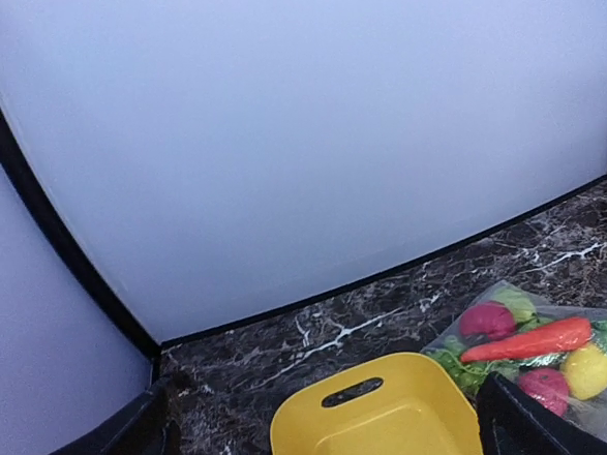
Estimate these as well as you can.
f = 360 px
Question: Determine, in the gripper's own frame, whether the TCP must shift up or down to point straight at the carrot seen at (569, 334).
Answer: down

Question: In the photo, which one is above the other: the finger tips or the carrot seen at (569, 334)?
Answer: the carrot seen at (569, 334)

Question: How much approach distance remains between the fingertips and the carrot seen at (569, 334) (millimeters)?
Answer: 193mm

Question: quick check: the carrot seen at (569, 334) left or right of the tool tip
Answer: right

